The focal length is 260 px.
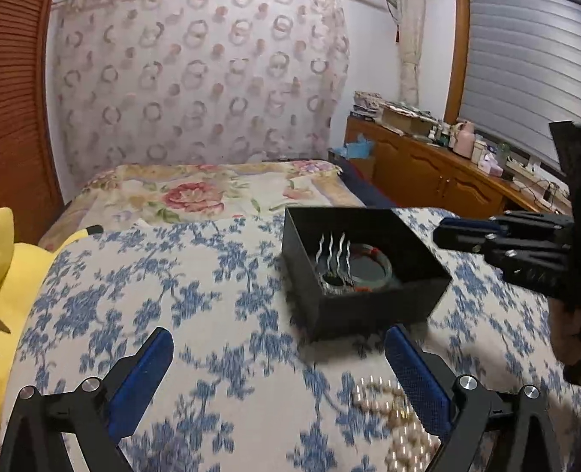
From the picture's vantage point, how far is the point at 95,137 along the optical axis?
1.482 m

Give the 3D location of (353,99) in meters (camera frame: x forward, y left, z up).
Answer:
(2.098, -0.566, 1.226)

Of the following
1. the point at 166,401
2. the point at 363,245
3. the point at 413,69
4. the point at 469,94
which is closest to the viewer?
the point at 166,401

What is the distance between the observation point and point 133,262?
0.255 meters

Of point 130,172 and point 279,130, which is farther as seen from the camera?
point 279,130

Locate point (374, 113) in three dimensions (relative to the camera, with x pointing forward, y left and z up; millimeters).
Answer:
(1914, -691, 1002)

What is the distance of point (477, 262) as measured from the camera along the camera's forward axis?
13.05 inches

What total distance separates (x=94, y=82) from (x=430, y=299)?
7.188ft

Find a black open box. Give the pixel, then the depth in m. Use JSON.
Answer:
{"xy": [365, 275], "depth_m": 0.273}

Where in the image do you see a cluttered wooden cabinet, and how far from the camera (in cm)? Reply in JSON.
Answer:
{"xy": [451, 176], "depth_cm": 130.8}

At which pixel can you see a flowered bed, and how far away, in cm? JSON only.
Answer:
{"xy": [203, 193], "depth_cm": 104.8}

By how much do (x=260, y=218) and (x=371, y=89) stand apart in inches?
91.11

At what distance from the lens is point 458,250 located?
166 mm

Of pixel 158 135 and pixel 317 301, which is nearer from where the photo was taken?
pixel 317 301

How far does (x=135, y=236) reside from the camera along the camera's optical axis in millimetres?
295

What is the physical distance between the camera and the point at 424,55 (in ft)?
5.324

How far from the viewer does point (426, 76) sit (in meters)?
1.685

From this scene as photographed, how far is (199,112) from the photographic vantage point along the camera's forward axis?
5.697ft

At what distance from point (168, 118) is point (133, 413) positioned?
2.036 m

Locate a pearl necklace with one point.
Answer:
[396,429]

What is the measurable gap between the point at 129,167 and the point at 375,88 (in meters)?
2.118
